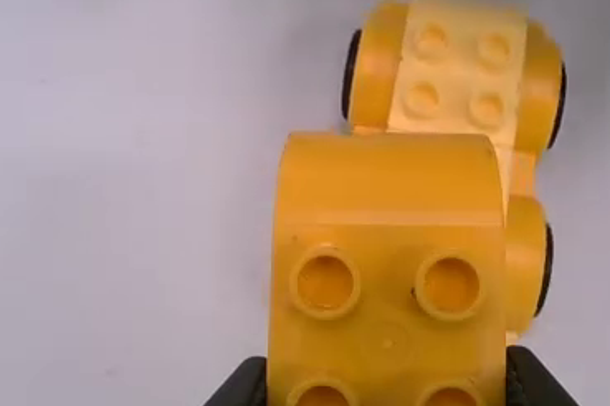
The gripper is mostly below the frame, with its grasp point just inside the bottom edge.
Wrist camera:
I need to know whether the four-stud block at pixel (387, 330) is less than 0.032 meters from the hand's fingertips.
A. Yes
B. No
A. Yes
